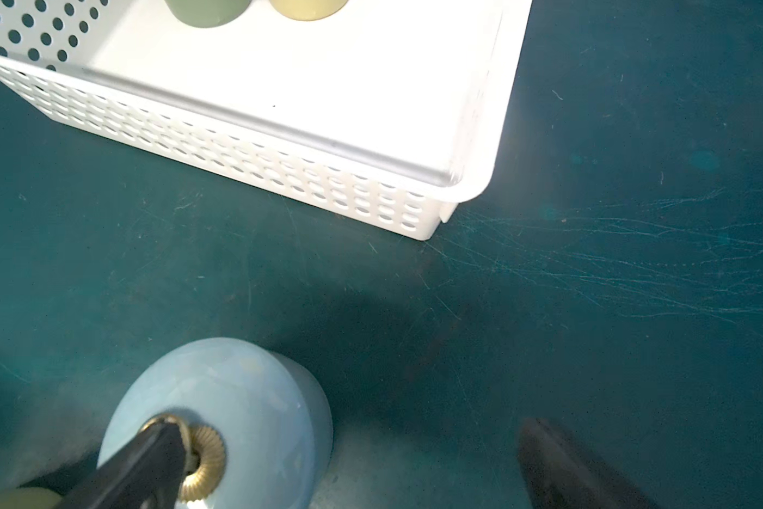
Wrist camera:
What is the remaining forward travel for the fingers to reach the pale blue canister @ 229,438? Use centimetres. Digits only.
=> 2.6
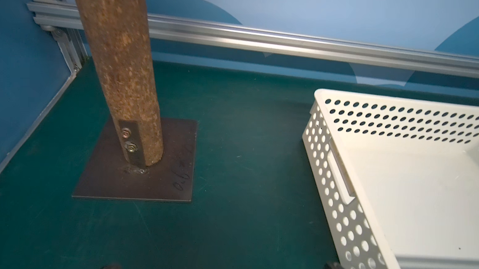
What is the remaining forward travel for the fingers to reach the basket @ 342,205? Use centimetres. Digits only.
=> 10.8
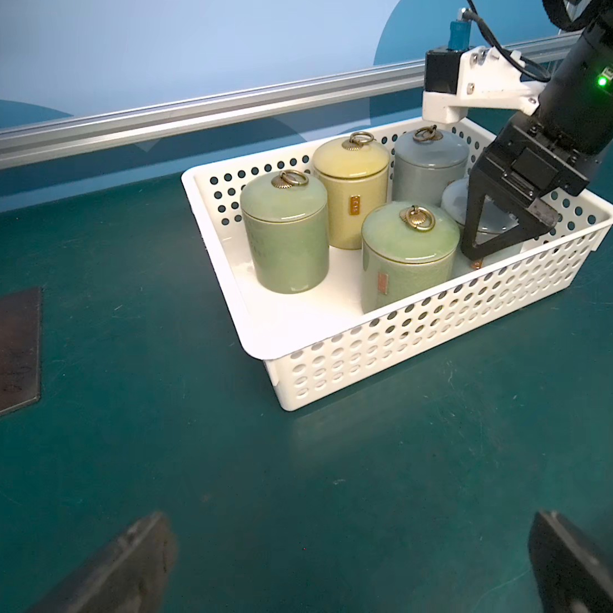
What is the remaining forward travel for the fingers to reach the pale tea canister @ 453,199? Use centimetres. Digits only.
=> 25.9
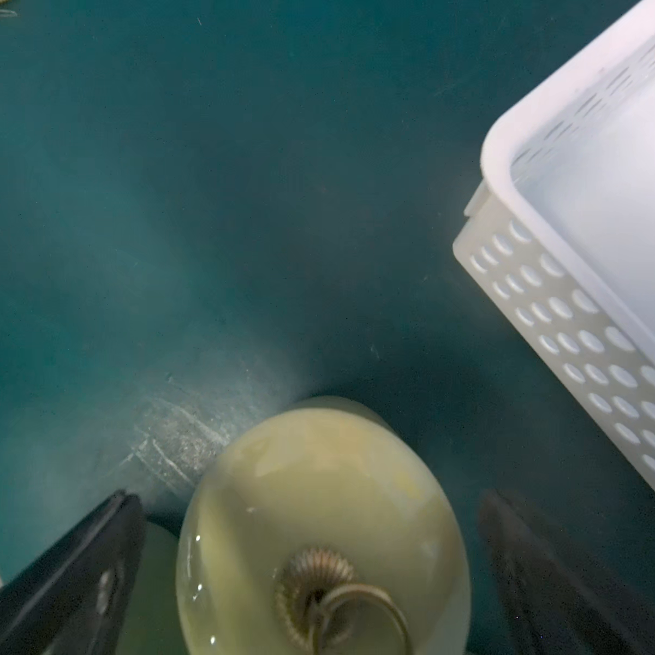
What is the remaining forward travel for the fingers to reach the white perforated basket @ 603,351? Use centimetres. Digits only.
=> 5.4
